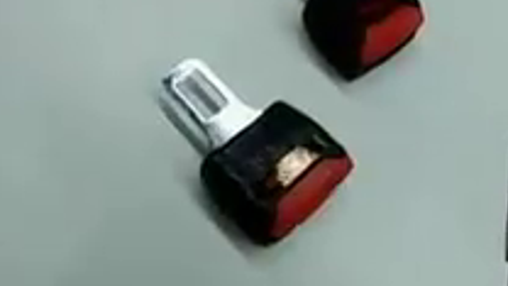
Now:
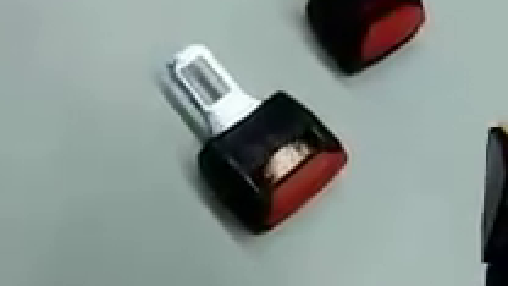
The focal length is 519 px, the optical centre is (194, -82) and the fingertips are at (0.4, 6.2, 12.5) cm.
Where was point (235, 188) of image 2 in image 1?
[239, 201]
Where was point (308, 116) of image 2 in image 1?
[310, 124]
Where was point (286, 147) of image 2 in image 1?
[289, 157]
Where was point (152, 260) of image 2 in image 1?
[159, 275]
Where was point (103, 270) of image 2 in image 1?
out of view
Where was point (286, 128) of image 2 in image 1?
[287, 137]
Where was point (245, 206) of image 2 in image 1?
[250, 218]
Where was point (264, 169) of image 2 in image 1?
[267, 181]
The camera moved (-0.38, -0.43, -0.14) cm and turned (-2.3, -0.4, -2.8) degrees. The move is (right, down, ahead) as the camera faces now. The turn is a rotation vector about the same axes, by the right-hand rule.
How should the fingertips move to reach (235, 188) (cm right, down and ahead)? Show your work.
In image 1: (239, 201)
Lens distortion: too large to triangulate
Depth by eye ≈ 19.4 cm
Right of the camera ≈ 1.7 cm
Down from the camera ≈ 11.2 cm
From the fingertips = (right, down, depth) - fingertips = (1.7, 11.2, 19.4) - (0.4, 6.2, 12.5) = (1.3, 5.0, 6.9) cm
Between the fingers? no
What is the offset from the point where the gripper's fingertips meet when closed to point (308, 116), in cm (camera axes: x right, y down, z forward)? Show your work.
In image 1: (310, 124)
Lens distortion: too large to triangulate
Depth by eye ≈ 20.9 cm
Right of the camera ≈ 5.0 cm
Down from the camera ≈ 8.5 cm
From the fingertips = (right, down, depth) - fingertips = (5.0, 8.5, 20.9) - (0.4, 6.2, 12.5) = (4.6, 2.3, 8.4) cm
Between the fingers? no
